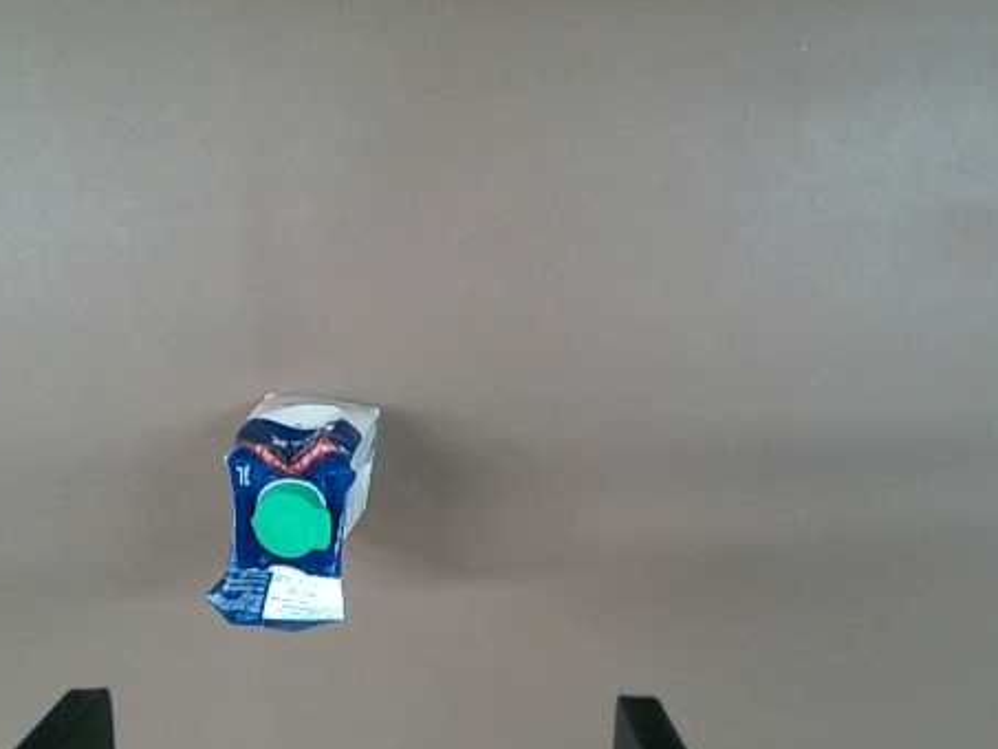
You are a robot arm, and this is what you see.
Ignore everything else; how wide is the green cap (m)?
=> Around 0.034 m
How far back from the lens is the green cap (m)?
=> Around 0.370 m
